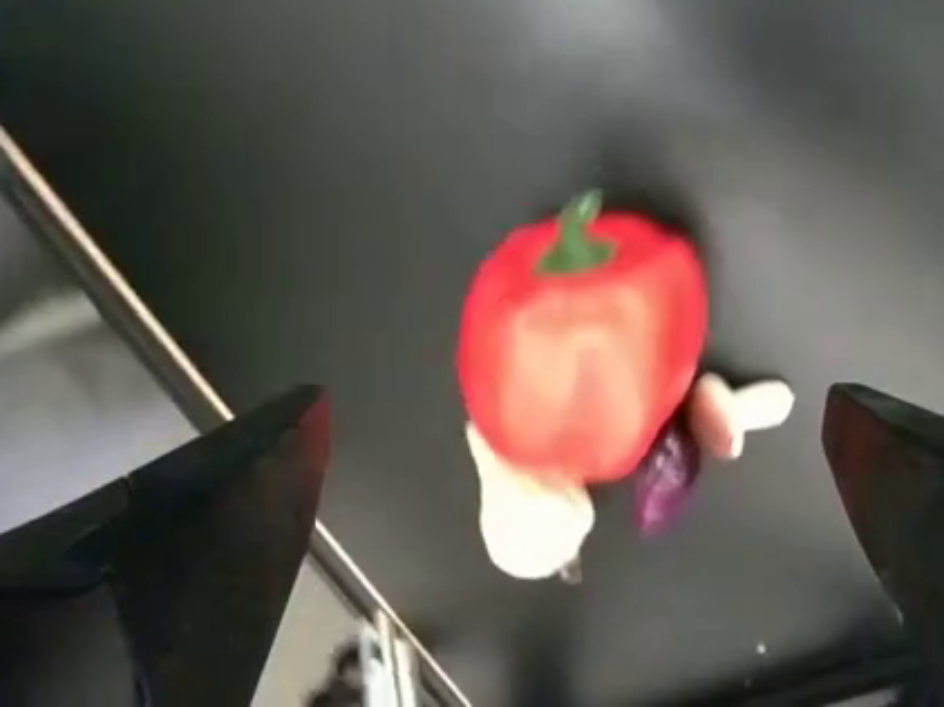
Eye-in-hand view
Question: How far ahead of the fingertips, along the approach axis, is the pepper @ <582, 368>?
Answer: 9.1 centimeters

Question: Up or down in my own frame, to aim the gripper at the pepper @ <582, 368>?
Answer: down

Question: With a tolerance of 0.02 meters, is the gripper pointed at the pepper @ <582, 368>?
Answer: no

